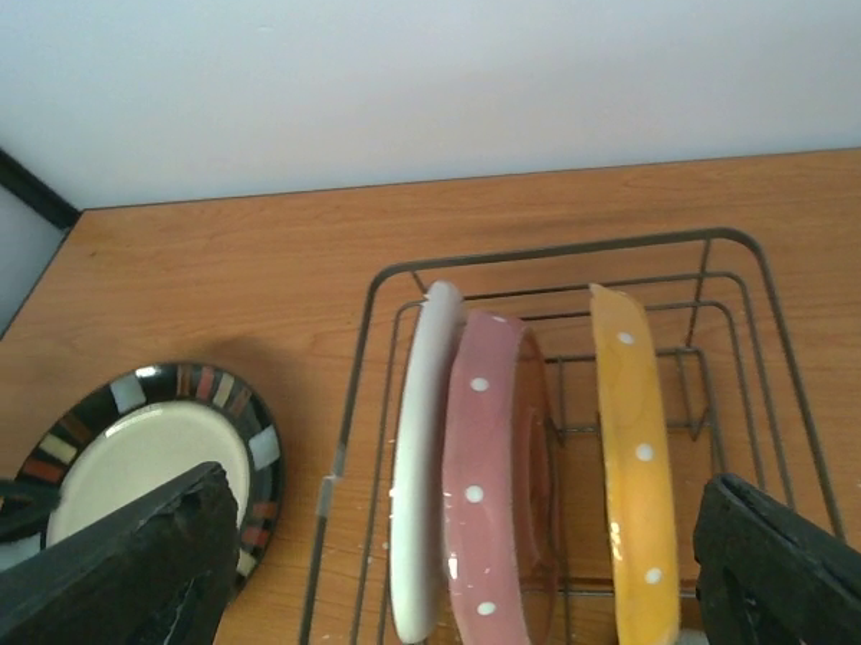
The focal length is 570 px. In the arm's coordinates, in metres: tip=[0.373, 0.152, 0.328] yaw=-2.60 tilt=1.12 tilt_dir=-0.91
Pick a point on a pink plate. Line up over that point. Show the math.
Pink plate: at (499, 473)
Where the gripper would land: (593, 639)
Gap right in the image: about -0.020 m
Gap up in the image: about 0.046 m
Image right, in the arm's axes = (cos(yaw), sin(yaw)) = (cos(-2.60), sin(-2.60)) = (-0.857, -0.516)
Image up, in the arm's axes = (-sin(yaw), cos(yaw)) = (0.516, -0.857)
Move = gap right * image right + gap up * image up = -0.020 * (-0.857, -0.516) + 0.046 * (0.516, -0.857) = (0.041, -0.029) m
New position = tip + move = (0.373, 0.152) + (0.041, -0.029) = (0.414, 0.123) m
Length of the move = sqrt(0.041^2 + (-0.029)^2) = 0.050 m
Lined up before the move (within 0.02 m)? 0.050 >= 0.02, so no
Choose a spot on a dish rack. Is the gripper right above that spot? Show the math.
Dish rack: at (733, 390)
Where the gripper would land: (593, 639)
Gap right in the image: about 0.120 m
Gap up in the image: about 0.153 m
Image right, in the arm's axes = (cos(yaw), sin(yaw)) = (cos(-2.60), sin(-2.60)) = (-0.857, -0.516)
Image up, in the arm's axes = (-sin(yaw), cos(yaw)) = (0.516, -0.857)
Move = gap right * image right + gap up * image up = 0.120 * (-0.857, -0.516) + 0.153 * (0.516, -0.857) = (-0.024, -0.193) m
New position = tip + move = (0.373, 0.152) + (-0.024, -0.193) = (0.349, -0.041) m
Length of the move = sqrt((-0.024)^2 + (-0.193)^2) = 0.194 m
Lined up (within 0.02 m)? 0.194 >= 0.02, so no
